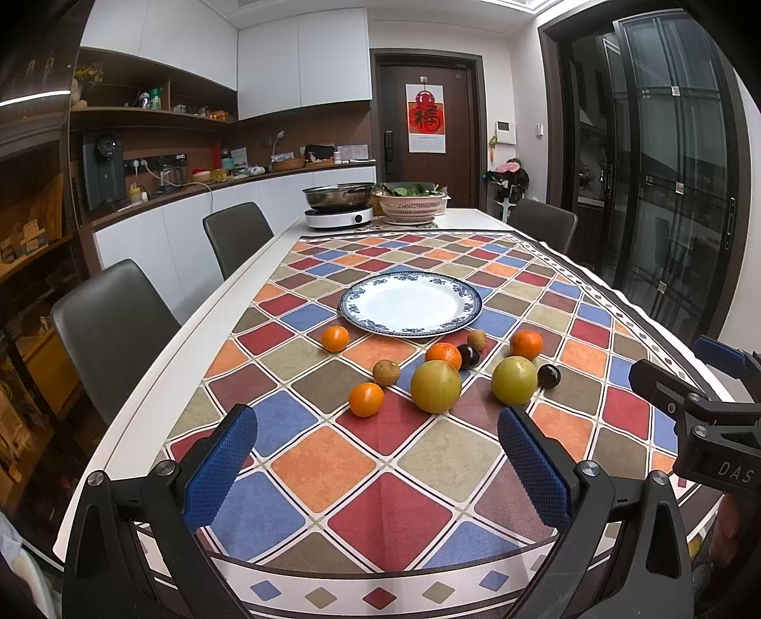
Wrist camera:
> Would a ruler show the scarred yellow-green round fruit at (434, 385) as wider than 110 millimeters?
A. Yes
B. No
B.
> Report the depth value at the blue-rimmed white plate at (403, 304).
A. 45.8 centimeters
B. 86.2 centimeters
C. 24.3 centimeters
A.
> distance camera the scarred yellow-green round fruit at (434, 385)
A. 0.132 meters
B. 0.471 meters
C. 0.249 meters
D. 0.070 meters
C.
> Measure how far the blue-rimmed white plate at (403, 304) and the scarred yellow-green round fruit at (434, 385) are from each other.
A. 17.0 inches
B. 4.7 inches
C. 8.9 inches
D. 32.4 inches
C.
